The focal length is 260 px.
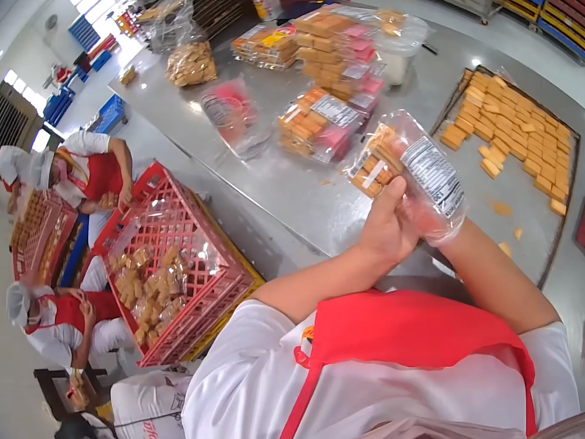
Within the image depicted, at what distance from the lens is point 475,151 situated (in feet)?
1.248

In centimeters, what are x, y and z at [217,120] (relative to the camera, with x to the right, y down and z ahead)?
(-15.5, -19.6, 49.1)

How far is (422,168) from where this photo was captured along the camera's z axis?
0.766ft

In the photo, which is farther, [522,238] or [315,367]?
[522,238]

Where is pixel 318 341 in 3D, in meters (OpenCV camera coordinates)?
(0.022, 0.118, 0.235)

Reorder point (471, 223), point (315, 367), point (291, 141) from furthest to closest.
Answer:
1. point (291, 141)
2. point (471, 223)
3. point (315, 367)

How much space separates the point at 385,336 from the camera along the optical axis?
226mm

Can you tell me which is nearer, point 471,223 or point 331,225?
point 471,223

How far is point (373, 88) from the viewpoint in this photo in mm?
431

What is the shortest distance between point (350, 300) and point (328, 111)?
0.319 meters

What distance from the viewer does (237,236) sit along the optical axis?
5.325ft

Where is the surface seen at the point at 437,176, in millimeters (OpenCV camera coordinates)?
(142, -43, 230)

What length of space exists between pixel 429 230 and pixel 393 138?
10.6cm

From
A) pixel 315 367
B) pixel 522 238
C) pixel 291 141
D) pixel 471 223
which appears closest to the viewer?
pixel 315 367

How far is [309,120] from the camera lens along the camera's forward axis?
441mm

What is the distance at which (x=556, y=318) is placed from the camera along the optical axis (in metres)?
0.190

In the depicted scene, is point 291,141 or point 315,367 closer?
point 315,367

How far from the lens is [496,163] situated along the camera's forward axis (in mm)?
362

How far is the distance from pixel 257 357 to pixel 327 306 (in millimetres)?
105

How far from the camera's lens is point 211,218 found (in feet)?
4.649

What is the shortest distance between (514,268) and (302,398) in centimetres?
27.0

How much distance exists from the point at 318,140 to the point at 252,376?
39.5 centimetres

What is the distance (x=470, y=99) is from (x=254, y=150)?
0.474 meters
